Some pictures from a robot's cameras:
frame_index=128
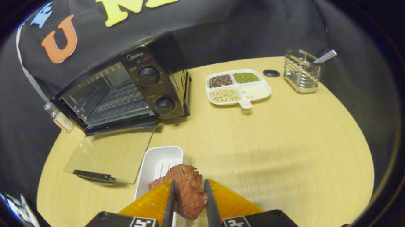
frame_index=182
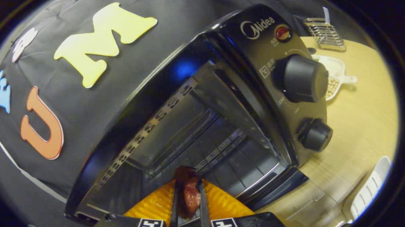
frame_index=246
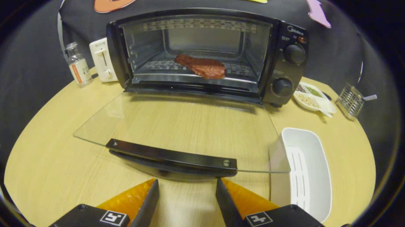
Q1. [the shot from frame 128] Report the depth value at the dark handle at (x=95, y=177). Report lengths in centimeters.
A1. That's 18.5 cm.

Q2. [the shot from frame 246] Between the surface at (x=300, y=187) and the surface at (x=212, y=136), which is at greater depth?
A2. The surface at (x=212, y=136) is farther.

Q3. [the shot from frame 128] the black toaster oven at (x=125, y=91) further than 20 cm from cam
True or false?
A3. true

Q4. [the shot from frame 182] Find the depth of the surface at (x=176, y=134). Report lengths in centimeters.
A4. The depth is 33.6 cm.

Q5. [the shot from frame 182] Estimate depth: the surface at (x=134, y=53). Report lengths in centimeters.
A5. Looks like 39.1 cm.

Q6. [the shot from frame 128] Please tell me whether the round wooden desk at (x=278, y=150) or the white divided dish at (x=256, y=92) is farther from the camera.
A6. It would be the white divided dish.

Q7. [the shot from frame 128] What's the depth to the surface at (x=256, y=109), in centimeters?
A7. Around 30.7 cm.

